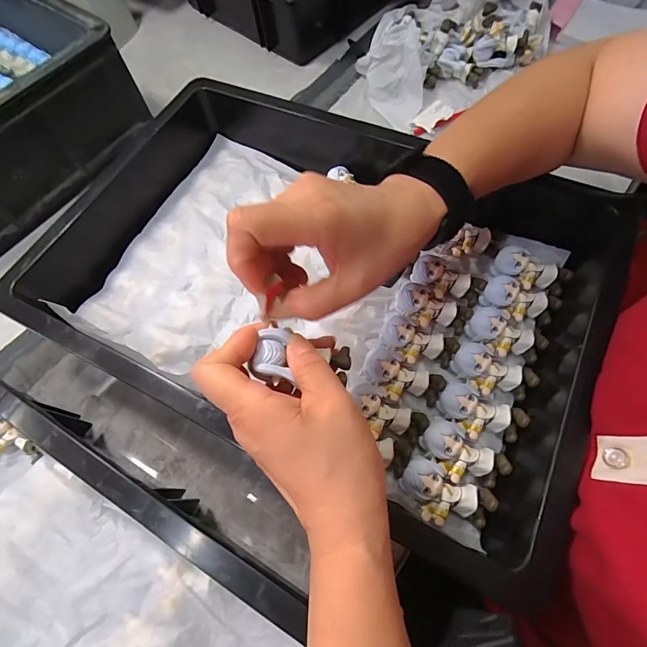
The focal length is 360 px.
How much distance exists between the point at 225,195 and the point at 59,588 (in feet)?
1.203

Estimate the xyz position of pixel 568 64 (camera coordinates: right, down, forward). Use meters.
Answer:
(0.169, -0.179, 0.252)

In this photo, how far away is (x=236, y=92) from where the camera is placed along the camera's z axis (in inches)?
14.87

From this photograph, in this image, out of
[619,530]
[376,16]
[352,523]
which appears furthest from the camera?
[376,16]

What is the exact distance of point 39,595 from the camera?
234mm

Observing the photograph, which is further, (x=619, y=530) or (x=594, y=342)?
(x=594, y=342)

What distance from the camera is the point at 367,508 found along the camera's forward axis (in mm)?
156

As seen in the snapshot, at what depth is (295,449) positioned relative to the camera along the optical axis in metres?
0.160

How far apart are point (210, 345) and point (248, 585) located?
191 millimetres

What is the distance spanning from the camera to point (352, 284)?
0.654 feet

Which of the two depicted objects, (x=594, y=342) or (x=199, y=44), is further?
(x=199, y=44)

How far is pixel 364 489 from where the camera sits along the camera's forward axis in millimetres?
158

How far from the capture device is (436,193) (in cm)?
22.1

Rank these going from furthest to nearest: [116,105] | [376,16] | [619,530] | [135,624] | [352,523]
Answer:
[376,16] → [116,105] → [135,624] → [619,530] → [352,523]

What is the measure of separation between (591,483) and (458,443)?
76 millimetres

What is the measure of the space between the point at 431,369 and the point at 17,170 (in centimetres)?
48.6

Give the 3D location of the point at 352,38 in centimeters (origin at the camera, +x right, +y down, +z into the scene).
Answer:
(4.0, -39.8, 50.6)

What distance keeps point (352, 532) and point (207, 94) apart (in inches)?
16.74

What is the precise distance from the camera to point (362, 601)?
144 mm

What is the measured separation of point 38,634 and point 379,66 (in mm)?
637

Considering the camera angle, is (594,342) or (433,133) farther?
(433,133)

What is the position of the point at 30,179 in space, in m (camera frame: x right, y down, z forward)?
(-0.335, -0.164, 0.404)

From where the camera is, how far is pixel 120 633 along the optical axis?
228 mm
